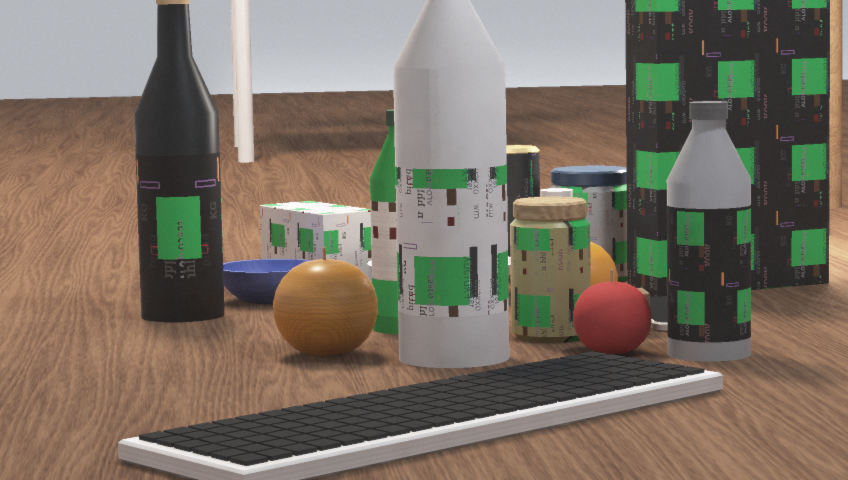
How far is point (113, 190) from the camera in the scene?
10.579 ft

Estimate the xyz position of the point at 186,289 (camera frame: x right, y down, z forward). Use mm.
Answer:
(-213, 44, 1901)

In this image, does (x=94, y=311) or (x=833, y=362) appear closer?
(x=833, y=362)

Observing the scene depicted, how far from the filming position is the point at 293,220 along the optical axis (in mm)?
2102

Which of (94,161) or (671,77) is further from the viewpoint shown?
(94,161)

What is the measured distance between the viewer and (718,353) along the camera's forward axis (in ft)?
5.424

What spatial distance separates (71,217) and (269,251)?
2.493 feet

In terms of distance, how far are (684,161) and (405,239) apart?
0.742 ft

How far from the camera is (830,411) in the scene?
145.2 centimetres

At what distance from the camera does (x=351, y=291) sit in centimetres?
167.9

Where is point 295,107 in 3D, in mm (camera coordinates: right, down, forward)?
(-334, -345, 5511)

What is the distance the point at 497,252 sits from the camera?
1653 mm

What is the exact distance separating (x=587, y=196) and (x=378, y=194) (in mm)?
342

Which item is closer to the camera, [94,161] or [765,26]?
[765,26]

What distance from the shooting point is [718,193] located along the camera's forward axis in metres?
1.639

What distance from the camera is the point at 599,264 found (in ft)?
6.052

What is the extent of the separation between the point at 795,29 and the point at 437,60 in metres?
0.538
